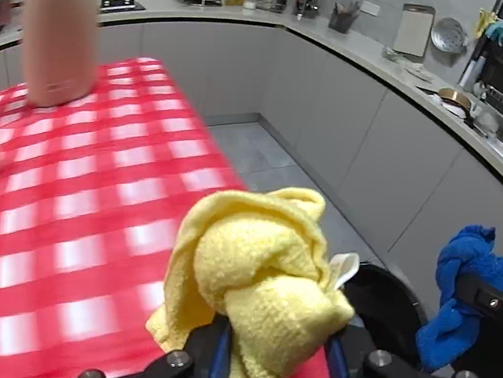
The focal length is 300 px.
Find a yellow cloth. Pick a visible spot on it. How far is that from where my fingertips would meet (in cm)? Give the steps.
Where the fingertips would meet: at (276, 304), depth ~ 13.1 cm
Yellow cloth: at (262, 270), depth ~ 8.8 cm
Ahead = object depth - fingertip depth = 8.8 - 13.1 = -4.3 cm
Right of the fingertips ~ -0.4 cm
Down from the fingertips ~ -2.2 cm
Straight-line distance = sqrt(ahead**2 + right**2 + down**2) = sqrt((-4.3)**2 + (-0.4)**2 + (-2.2)**2) = 4.8 cm
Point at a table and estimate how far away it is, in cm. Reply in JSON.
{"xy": [45, 246], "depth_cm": 18.6}
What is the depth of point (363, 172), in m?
1.429
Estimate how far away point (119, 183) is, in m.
0.252
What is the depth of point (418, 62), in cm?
145.6
